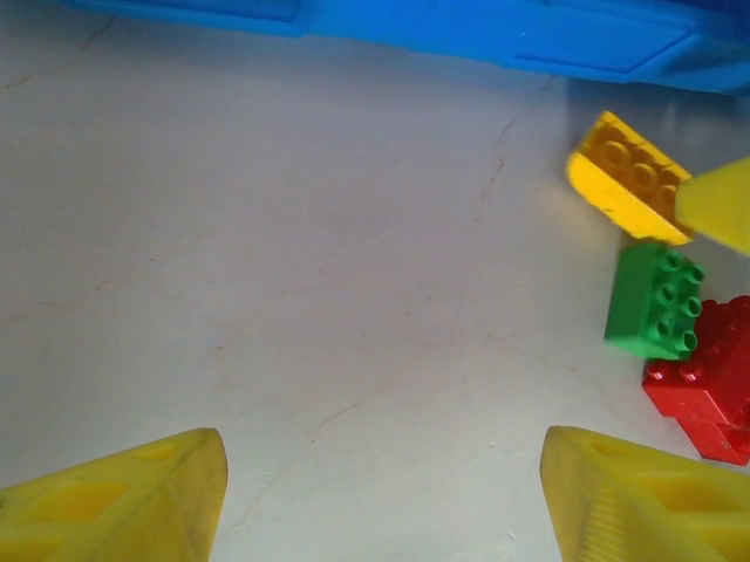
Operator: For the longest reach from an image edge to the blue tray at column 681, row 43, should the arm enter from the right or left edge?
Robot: left
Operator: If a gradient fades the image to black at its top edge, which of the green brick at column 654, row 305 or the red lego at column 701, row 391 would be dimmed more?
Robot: the green brick
